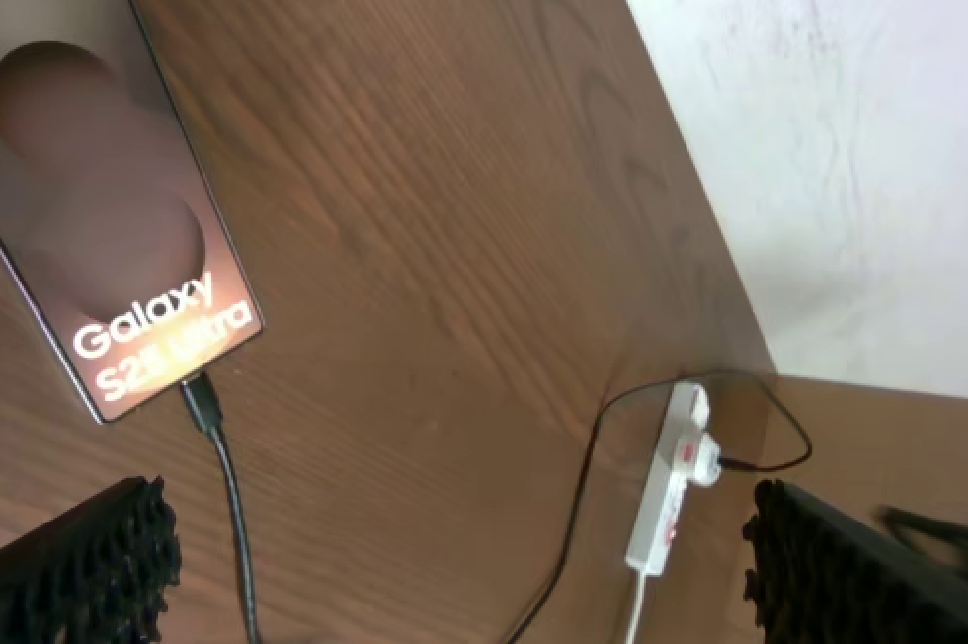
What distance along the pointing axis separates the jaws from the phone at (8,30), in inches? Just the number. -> 6.0
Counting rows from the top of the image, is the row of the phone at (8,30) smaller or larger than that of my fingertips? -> smaller
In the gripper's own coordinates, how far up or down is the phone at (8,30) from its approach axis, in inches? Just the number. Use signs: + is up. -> 2.2
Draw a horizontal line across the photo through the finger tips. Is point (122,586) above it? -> no
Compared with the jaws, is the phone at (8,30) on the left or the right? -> left
